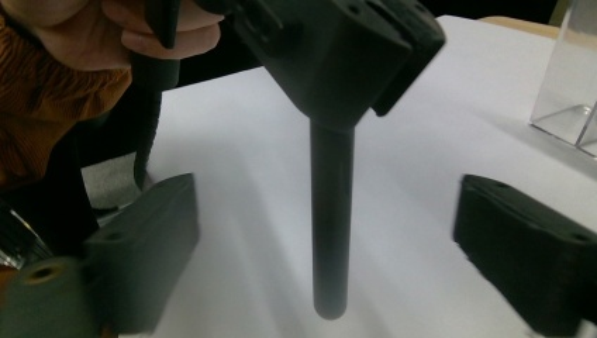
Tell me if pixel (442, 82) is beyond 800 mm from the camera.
no
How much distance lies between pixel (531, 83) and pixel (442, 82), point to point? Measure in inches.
~3 in
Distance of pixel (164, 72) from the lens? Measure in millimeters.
~159 mm
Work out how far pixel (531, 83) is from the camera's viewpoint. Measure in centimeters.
~31 cm
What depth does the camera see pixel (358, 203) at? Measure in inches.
~9 in
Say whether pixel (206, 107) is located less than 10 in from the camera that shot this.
no
